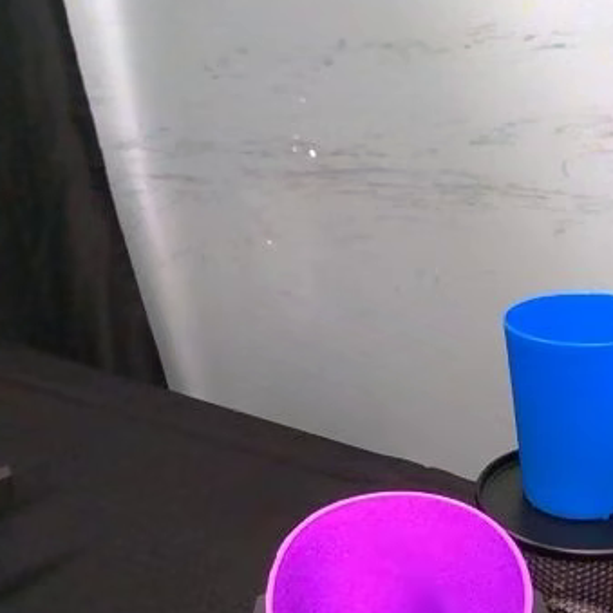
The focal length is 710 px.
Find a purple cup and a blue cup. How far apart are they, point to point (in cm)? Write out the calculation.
Purple cup: pixel (398, 604), depth ~ 16.5 cm
Blue cup: pixel (584, 351), depth ~ 25.7 cm
Difference in the image plane ~ 9.7 cm
Depth difference = 25.7 - 16.5 = 9.2 cm
Total distance = sqrt(difference in the image plane**2 + depth difference**2) = sqrt(9.7**2 + 9.2**2) = 13.4 cm
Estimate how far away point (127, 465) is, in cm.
55.7
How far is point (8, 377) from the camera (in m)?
0.750
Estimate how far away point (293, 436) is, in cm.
58.2
